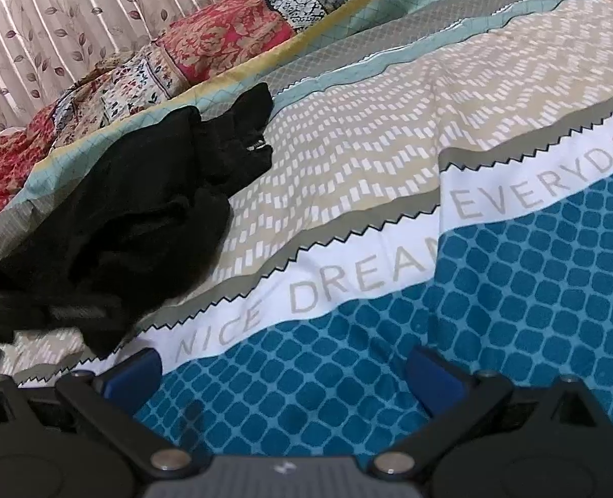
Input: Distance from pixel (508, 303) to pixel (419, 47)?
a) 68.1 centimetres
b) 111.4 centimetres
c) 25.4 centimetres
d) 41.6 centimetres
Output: d) 41.6 centimetres
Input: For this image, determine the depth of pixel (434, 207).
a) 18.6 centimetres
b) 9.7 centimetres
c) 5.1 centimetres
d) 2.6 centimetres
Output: a) 18.6 centimetres
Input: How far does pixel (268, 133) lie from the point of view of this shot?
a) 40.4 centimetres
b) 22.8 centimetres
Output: a) 40.4 centimetres
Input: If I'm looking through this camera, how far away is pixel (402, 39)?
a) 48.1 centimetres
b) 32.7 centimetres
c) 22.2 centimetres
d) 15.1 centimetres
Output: a) 48.1 centimetres
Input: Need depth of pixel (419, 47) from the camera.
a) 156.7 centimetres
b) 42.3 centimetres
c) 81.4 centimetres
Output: b) 42.3 centimetres
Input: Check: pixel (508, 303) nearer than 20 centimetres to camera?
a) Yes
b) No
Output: a) Yes
